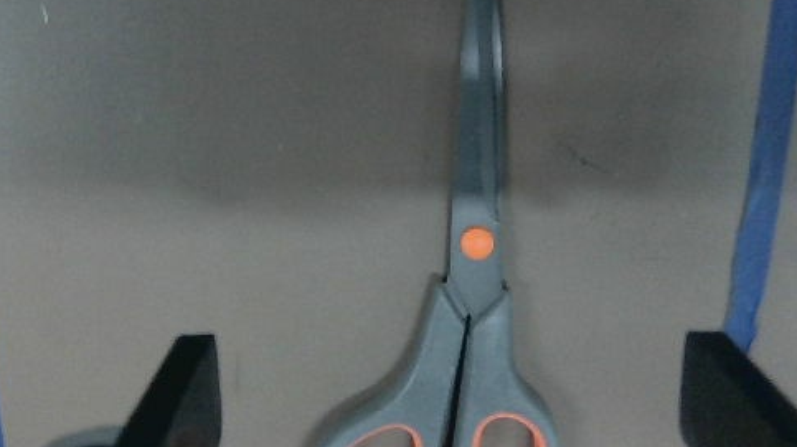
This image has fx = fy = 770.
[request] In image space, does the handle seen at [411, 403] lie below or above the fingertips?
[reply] Below.
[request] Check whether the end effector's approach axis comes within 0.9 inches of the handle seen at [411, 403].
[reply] No
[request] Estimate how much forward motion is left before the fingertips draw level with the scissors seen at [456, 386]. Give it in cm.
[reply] Approximately 7.7 centimeters.
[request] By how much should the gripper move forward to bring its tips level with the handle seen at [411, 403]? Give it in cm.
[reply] 7.1 centimeters forward.
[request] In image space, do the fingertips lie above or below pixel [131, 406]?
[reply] Above.
